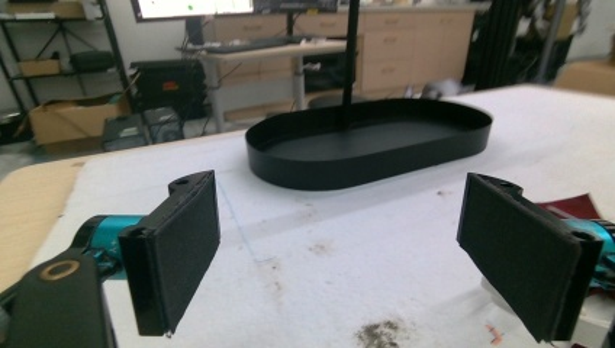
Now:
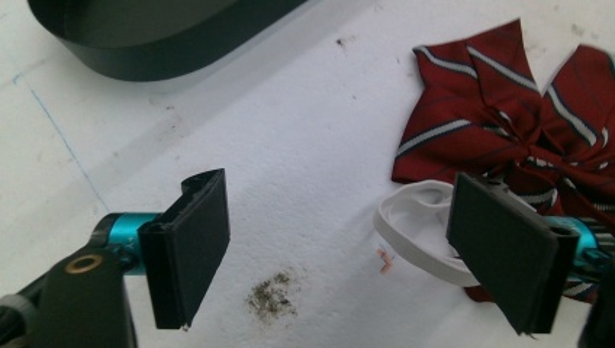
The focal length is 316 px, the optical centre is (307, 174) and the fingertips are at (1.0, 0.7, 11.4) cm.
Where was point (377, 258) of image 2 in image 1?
[486, 331]
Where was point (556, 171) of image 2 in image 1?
out of view
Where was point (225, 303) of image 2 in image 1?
[335, 332]
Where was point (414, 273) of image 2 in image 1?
[523, 347]
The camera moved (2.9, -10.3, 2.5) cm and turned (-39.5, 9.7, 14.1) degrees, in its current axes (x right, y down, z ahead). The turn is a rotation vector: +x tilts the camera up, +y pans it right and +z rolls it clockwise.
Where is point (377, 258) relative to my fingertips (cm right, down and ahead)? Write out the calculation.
Match in image 1: (486, 331)
Lens distortion: small
Without the rotation = (486, 331) rotated by (39.5, -9.7, -14.1) degrees = (417, 63)
Parallax in y = 63 - 258 = -195 px
Pixels from centre = 63 - 174 = -111 px
Depth = (focal length * move down - pixels from centre * move ahead) / parallax = (316 * (-10.3) - (-111) * 2.5) / (-195) = (-3254.8 - (-277.5)) / (-195) = -2977.3 / (-195) = 15.3 cm
Right of the camera = (x - centre x) * depth / focal length = (377 - 307) * 15.3 / 316 = 3.4 cm
Down from the camera = (y - centre y) * depth / focal length = (258 - 174) * 15.3 / 316 = 4.1 cm
Offset = (right, down, depth) - fingertips = (3.4, 4.1, 15.3) - (1.0, 0.7, 11.4) = (2.4, 3.4, 3.9) cm
Is that point where the fingertips would close? no
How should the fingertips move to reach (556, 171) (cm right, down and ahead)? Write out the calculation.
Match in image 1: out of view, so can't triangulate
Depth by eye ~ 14.7 cm
Right of the camera = (x - centre x) * depth / focal length = (556 - 307) * 14.7 / 316 = 11.6 cm
Down from the camera = (y - centre y) * depth / focal length = (171 - 174) * 14.7 / 316 = -0.1 cm
Offset = (right, down, depth) - fingertips = (11.6, -0.1, 14.7) - (1.0, 0.7, 11.4) = (10.6, -0.8, 3.3) cm
Is that point where the fingertips would close? no
